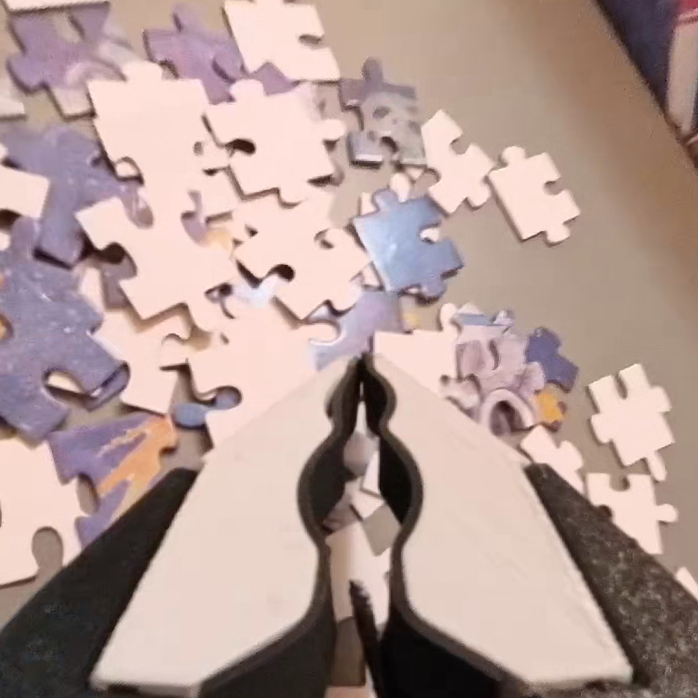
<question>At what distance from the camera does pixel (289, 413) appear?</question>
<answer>10.9 cm.</answer>
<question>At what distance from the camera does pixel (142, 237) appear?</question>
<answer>15.7 cm.</answer>
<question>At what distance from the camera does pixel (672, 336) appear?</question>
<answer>22.1 cm.</answer>
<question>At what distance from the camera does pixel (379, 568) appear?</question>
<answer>14.9 cm.</answer>
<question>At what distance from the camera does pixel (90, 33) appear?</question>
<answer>17.4 cm.</answer>
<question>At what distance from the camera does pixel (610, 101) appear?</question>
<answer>25.2 cm.</answer>
